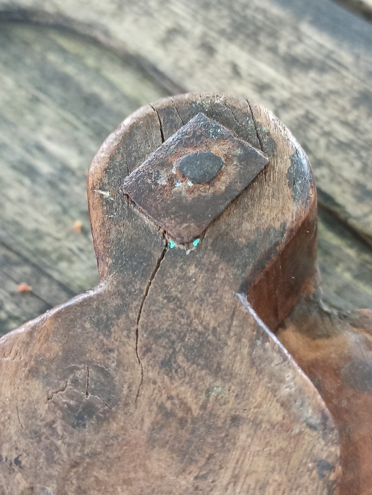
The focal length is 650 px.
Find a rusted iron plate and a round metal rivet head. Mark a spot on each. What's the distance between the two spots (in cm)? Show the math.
Rusted iron plate: pixel (193, 177), depth ~ 12.1 cm
Round metal rivet head: pixel (200, 166), depth ~ 12.1 cm
Difference in the image plane ~ 0.2 cm
Depth difference = 12.1 - 12.1 = 0.0 cm
Total distance = sqrt(difference in the image plane**2 + depth difference**2) = sqrt(0.2**2 + 0.0**2) = 0.2 cm
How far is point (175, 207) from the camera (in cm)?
12.1
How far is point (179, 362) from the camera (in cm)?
11.7
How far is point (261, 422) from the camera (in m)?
0.11
